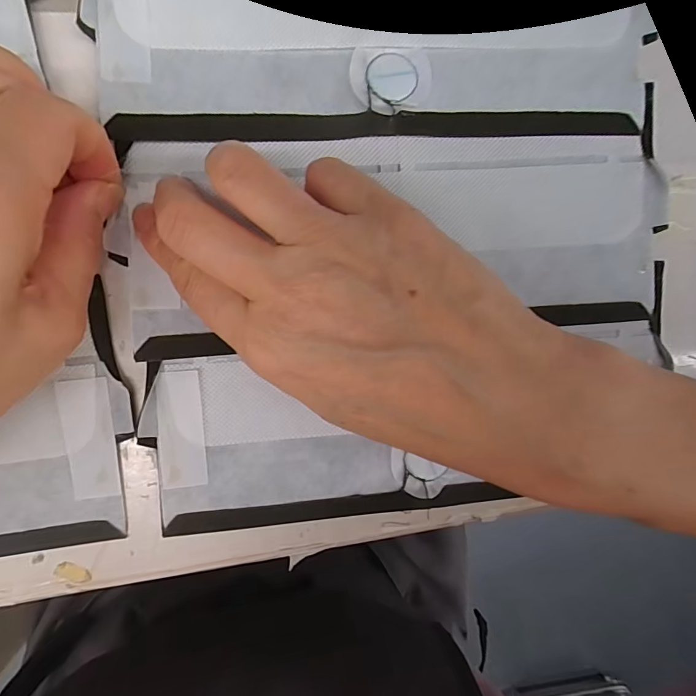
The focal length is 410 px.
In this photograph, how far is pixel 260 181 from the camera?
124mm

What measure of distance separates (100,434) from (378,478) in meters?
0.120

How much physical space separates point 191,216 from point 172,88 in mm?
78

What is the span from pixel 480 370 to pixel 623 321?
126 mm

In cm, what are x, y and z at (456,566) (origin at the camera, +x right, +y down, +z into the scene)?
(11.1, 22.4, 42.5)

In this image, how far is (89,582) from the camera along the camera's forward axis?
0.174 metres

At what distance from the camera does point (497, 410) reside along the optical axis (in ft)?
0.404

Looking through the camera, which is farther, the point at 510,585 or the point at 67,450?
the point at 510,585

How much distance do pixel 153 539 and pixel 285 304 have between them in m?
0.127

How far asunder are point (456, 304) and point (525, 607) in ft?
4.683

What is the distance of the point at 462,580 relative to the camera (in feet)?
1.413

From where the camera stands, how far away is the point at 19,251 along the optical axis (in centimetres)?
11.1

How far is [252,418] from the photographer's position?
0.596 feet

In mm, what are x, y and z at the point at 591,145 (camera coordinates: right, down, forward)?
(113, -94, 192)

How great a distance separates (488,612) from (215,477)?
58.44 inches

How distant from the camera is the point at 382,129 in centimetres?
17.7

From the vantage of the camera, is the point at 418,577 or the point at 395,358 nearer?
the point at 395,358

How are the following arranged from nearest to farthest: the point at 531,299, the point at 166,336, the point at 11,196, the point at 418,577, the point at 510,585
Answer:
the point at 11,196, the point at 166,336, the point at 531,299, the point at 418,577, the point at 510,585

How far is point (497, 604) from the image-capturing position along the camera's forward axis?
4.329 feet

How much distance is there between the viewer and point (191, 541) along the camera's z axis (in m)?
0.181

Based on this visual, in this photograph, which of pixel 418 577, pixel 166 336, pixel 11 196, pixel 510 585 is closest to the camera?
pixel 11 196

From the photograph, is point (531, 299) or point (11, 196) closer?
point (11, 196)

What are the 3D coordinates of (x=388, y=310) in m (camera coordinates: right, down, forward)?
(0.012, -0.011, 0.121)
